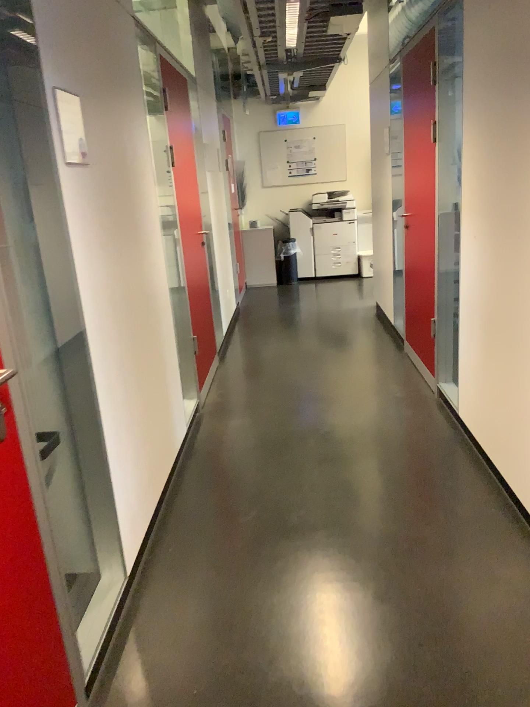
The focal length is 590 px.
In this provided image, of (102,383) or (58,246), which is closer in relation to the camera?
(58,246)

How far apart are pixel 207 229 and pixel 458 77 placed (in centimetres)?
213

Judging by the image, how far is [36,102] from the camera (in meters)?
1.66

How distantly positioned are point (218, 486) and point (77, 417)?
3.52 ft

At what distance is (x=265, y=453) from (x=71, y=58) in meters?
2.05

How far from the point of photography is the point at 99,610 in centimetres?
196

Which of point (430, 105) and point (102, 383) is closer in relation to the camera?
point (102, 383)

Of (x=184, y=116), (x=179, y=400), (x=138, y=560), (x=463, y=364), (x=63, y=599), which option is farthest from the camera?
(x=184, y=116)

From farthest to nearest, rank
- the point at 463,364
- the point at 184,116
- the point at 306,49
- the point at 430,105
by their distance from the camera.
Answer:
the point at 306,49, the point at 184,116, the point at 430,105, the point at 463,364

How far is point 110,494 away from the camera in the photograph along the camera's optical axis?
6.47 ft

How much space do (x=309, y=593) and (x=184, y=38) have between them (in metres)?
3.79

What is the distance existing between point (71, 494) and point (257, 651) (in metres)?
0.83

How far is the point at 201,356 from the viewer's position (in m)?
3.94

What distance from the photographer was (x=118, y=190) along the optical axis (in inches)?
90.7

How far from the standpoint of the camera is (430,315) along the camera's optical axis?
3.65 metres

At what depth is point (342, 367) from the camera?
4367mm

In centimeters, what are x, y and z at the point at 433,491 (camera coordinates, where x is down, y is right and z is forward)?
(65, 76, 262)

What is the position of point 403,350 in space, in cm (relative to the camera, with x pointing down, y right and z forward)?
(4, 110, 462)

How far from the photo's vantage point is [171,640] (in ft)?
6.18

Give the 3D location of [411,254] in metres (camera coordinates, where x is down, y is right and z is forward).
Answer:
(-0.63, 1.02, 4.05)

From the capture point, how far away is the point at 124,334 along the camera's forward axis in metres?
2.29

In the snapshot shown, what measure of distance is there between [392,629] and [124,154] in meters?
2.03

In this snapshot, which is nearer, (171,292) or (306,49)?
(171,292)
